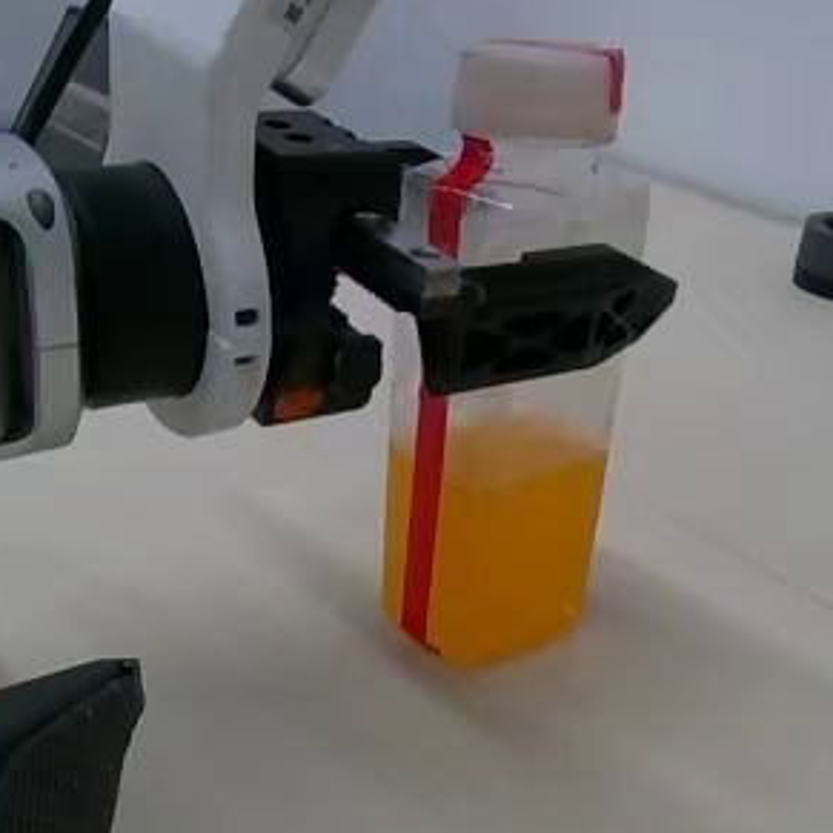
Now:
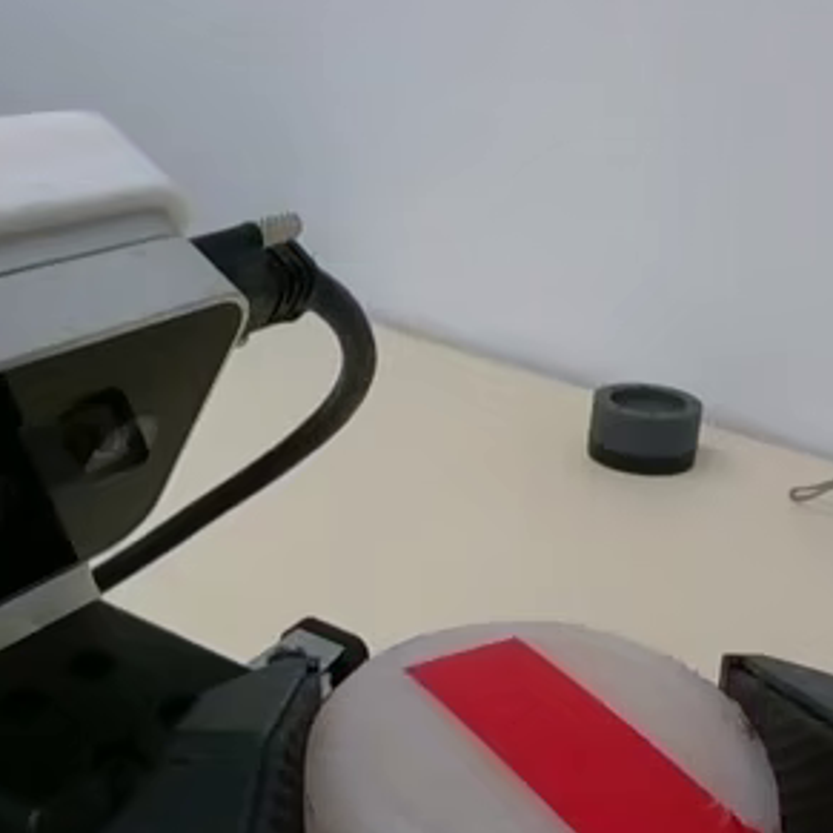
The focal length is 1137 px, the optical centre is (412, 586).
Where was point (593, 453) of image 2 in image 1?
[800, 281]
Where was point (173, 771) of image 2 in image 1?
on the gripper
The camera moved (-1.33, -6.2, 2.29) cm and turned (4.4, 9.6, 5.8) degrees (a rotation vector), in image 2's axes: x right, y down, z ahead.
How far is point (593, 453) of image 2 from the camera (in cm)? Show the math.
In image 1: (800, 281)
Lens distortion: small
Without the rotation = (800, 281) rotated by (-4.4, -9.6, -5.8) degrees = (566, 357)
Disparity in y = 357 − 453 = -96 px
Pixels from centre = 357 − 586 = -229 px
Depth = (focal length × move down − pixels from centre × move ahead) ÷ disparity = (1137 × (-6.2) − (-229) × 2.29) ÷ (-96) = (-7049.4 − (-524.41)) ÷ (-96) = -6524.99 ÷ (-96) = 68.0 cm
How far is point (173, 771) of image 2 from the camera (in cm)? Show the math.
In image 1: it moves with the camera, so can't triangulate
Estimated depth ≈ 7.6 cm
